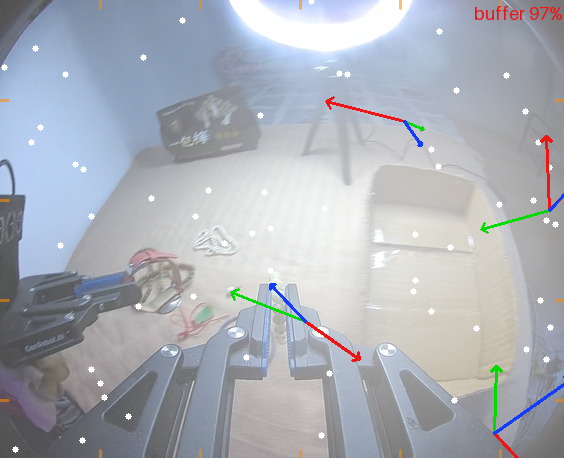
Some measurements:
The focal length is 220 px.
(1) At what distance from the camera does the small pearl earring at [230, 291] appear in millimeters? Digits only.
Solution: 258
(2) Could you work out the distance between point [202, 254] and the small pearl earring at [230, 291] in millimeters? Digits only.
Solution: 84
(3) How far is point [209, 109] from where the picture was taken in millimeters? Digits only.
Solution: 400
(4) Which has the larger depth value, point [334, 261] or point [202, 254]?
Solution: point [202, 254]
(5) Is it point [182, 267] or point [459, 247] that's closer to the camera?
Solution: point [459, 247]
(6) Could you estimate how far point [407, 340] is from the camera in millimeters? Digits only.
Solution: 175
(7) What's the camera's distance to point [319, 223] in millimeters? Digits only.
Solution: 298
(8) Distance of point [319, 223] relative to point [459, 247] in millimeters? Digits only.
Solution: 206
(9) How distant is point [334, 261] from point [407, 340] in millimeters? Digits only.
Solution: 128
